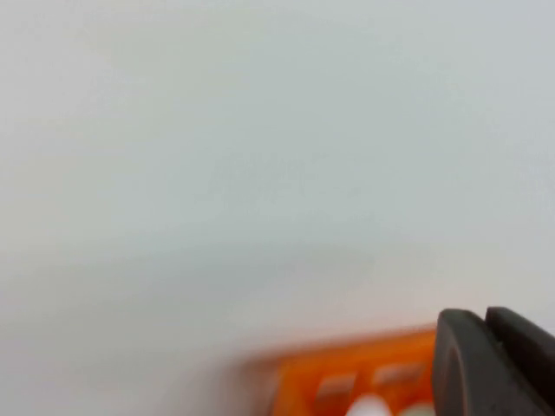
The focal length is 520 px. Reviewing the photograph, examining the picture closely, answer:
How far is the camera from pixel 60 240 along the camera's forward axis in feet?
0.97

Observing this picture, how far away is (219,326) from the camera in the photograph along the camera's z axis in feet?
1.20

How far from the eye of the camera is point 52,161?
272 mm

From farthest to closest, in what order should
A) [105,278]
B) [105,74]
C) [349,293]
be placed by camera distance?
[349,293], [105,278], [105,74]

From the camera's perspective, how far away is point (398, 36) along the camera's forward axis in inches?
11.53

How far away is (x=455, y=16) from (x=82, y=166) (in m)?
0.23

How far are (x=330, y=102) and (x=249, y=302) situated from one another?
14.8 centimetres

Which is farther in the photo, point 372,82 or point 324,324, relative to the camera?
point 324,324

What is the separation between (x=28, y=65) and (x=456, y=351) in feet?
0.76

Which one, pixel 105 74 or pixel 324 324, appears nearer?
pixel 105 74

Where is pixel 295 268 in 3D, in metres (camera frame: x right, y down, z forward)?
(0.014, 0.036, 0.355)

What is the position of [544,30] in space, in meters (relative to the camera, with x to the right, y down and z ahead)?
(0.168, -0.115, 0.328)

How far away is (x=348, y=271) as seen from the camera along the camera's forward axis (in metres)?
0.37

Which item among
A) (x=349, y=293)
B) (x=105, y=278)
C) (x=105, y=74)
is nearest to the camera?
(x=105, y=74)

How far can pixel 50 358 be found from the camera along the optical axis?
33.6 cm

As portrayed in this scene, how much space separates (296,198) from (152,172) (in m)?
0.09

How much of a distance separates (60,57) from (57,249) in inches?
4.29

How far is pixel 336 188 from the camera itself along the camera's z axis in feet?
1.08

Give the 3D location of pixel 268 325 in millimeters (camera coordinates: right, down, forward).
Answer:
(-4, 80, 380)

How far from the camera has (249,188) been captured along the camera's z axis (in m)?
0.31

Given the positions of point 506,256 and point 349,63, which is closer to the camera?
point 349,63

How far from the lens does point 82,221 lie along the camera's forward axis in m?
0.30

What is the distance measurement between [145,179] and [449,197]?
0.20 meters
